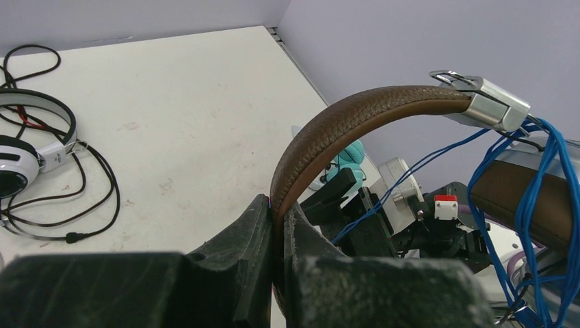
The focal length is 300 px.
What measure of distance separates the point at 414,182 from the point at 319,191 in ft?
0.370

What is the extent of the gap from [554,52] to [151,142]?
0.779m

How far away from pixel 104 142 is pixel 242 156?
264 millimetres

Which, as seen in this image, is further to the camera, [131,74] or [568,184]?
[131,74]

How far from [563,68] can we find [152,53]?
838 mm

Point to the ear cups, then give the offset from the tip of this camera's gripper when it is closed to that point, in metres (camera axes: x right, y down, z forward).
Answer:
[20, 167], offset (-0.357, -0.018, 0.245)

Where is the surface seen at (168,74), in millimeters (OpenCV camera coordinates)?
(-273, -213, 672)

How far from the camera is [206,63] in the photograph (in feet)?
2.427

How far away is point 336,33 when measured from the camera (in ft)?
2.729

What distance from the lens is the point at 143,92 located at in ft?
2.036

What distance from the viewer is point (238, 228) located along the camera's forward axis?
0.099 meters

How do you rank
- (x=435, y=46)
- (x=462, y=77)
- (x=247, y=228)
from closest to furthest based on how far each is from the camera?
(x=247, y=228) → (x=462, y=77) → (x=435, y=46)

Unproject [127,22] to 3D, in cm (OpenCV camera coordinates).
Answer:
(-34.5, -31.2, 62.8)

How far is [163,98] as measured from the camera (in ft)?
2.092

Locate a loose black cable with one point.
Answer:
(86, 212)

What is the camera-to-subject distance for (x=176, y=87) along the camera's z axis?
664 mm

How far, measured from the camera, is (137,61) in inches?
25.58

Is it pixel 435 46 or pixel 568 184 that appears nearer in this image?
pixel 568 184

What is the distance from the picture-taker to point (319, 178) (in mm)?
722
